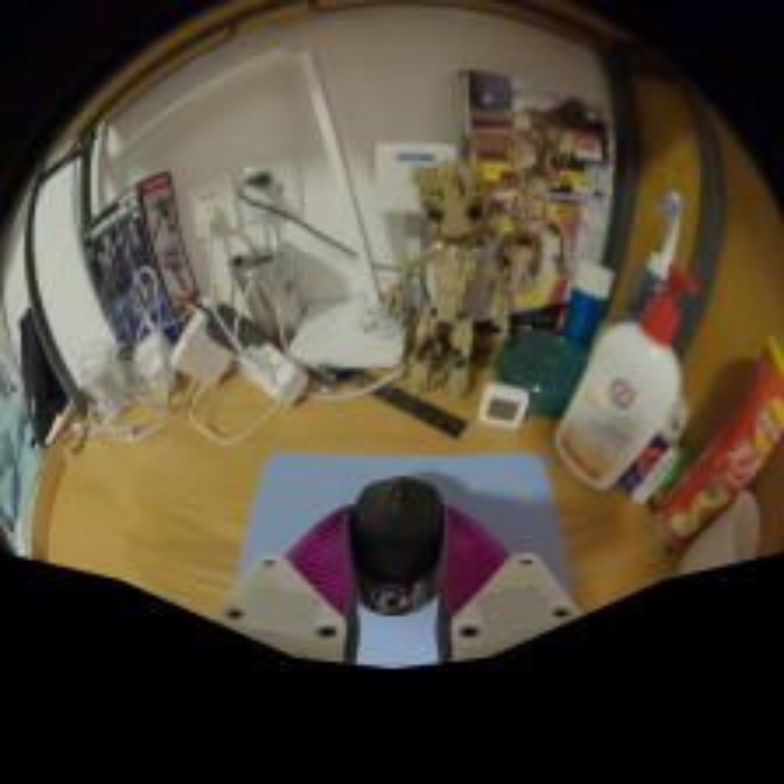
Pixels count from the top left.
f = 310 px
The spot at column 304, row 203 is 0.179 m above the table.
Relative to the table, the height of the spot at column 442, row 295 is 0.092 m.
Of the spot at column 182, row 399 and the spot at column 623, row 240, the spot at column 623, row 240 is higher.
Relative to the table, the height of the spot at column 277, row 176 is 0.228 m.
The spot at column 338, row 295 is 0.032 m above the table.
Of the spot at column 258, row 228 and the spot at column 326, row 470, the spot at column 326, row 470 is lower.
